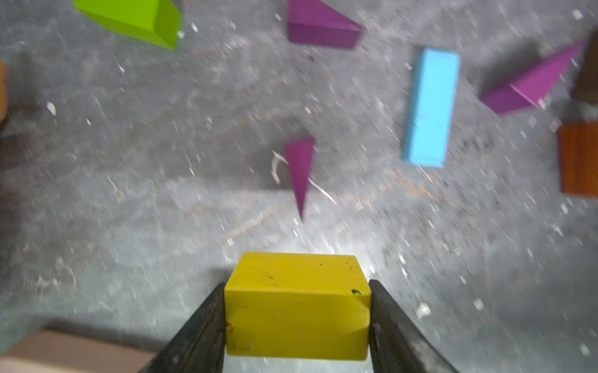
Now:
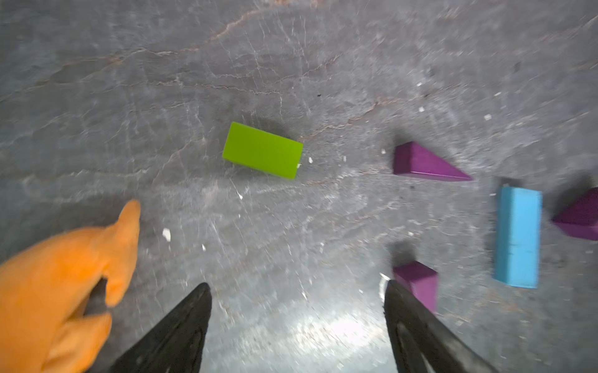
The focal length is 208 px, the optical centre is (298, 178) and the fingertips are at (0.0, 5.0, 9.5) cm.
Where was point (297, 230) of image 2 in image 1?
[183, 105]
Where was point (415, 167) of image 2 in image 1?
[295, 16]
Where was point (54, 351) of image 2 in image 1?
out of view
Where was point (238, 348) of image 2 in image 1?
[129, 220]
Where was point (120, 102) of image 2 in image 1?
out of view
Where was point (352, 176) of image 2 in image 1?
[242, 46]
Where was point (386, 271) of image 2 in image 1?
[279, 150]
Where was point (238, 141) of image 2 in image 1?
out of view
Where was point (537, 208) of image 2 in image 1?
[454, 75]
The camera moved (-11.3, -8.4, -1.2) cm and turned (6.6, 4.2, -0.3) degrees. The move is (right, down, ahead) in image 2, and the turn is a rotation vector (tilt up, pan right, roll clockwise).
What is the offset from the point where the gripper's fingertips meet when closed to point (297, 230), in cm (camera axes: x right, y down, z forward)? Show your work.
Same point in image 1: (183, 105)
Lens distortion: small
With the camera's turn undone = (183, 105) rotated by (-6.6, -4.2, 0.3) degrees = (167, 128)
Shift in x = 167 - 297 = -130 px
Pixels from centre = 167 - 298 = -131 px
Depth = (focal length * move right - pixels from centre * move ahead) / shift = (208 * (-11.3) - (-131) * (-1.2)) / (-130) = (-2350.4 - 157.2) / (-130) = -2507.6 / (-130) = 19.3 cm
Right of the camera ≈ -0.1 cm
Down from the camera ≈ 4.5 cm
Offset = (right, down, depth) - fingertips = (-0.1, 4.5, 19.3) - (0.0, 5.0, 9.5) = (-0.1, -0.5, 9.8) cm
Between the fingers? no
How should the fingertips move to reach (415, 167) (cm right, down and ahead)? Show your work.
Same point in image 1: (295, 16)
Lens distortion: small
With the camera's turn undone = (295, 16) rotated by (-6.6, -4.2, 0.3) degrees = (281, 51)
Shift in x = 281 - 415 = -134 px
Pixels from centre = 281 - 298 = -17 px
Depth = (focal length * move right - pixels from centre * move ahead) / shift = (208 * (-11.3) - (-17) * (-1.2)) / (-134) = (-2350.4 - 20.4) / (-134) = -2370.8 / (-134) = 17.7 cm
Right of the camera = (x - centre x) * depth / focal length = (415 - 298) * 17.7 / 208 = 10.0 cm
Down from the camera = (y - centre y) * depth / focal length = (167 - 178) * 17.7 / 208 = -0.9 cm
Offset = (right, down, depth) - fingertips = (10.0, -0.9, 17.7) - (0.0, 5.0, 9.5) = (10.0, -5.9, 8.2) cm
Between the fingers? no
